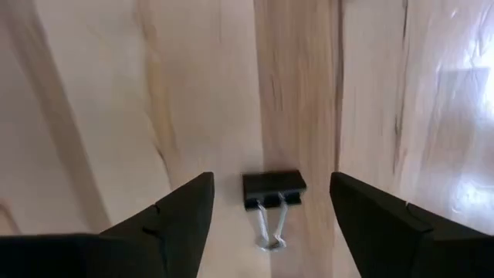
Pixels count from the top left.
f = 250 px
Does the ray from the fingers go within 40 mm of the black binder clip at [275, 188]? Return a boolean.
True
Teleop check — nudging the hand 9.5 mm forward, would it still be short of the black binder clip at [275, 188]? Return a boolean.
True
